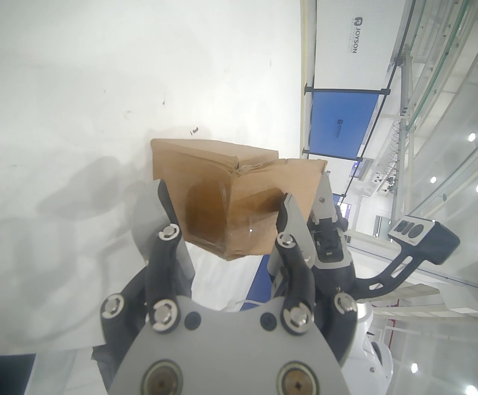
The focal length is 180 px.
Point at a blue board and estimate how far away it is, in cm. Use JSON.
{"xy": [341, 117], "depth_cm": 297.9}
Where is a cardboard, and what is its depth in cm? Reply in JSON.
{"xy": [226, 189], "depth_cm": 10.4}
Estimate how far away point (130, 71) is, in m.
0.114
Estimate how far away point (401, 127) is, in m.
4.547
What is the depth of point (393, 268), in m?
0.197
